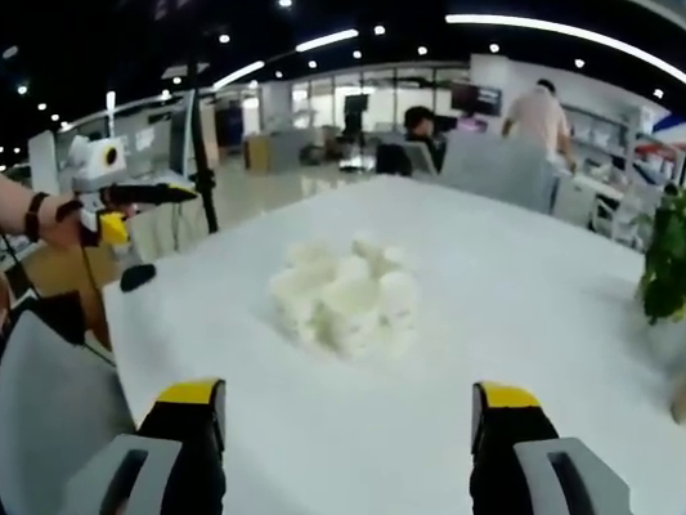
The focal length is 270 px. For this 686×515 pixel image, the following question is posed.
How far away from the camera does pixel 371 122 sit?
5.328 m

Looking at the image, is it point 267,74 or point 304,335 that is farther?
point 267,74

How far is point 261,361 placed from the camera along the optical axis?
32.7cm

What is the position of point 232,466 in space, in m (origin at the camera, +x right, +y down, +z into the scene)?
(-0.111, 0.207, 0.196)

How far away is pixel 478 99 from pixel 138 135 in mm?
6084

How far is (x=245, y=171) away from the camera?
207.71 inches

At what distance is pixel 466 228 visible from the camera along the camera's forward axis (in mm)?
688

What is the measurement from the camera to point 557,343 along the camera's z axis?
0.311m

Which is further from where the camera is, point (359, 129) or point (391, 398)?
point (359, 129)

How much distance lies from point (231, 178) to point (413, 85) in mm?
4109

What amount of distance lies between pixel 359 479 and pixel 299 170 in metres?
5.312

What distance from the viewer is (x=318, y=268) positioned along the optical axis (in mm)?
374

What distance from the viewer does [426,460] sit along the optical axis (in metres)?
0.204

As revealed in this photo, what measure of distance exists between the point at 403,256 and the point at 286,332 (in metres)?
0.202

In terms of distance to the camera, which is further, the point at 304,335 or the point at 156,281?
the point at 156,281

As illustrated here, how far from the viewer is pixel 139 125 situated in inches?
160.38

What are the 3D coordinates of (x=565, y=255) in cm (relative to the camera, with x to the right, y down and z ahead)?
(59.4, -1.0, 55.2)

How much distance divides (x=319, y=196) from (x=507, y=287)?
0.689 metres

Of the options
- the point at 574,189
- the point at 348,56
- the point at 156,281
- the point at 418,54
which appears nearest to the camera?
the point at 156,281

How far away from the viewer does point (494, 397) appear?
3.36 inches

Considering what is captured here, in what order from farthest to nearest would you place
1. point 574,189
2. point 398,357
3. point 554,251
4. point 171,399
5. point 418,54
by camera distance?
point 418,54, point 574,189, point 554,251, point 398,357, point 171,399

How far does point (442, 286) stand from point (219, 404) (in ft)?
1.428

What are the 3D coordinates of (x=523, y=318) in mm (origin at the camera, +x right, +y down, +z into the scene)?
(296, 99, 370)
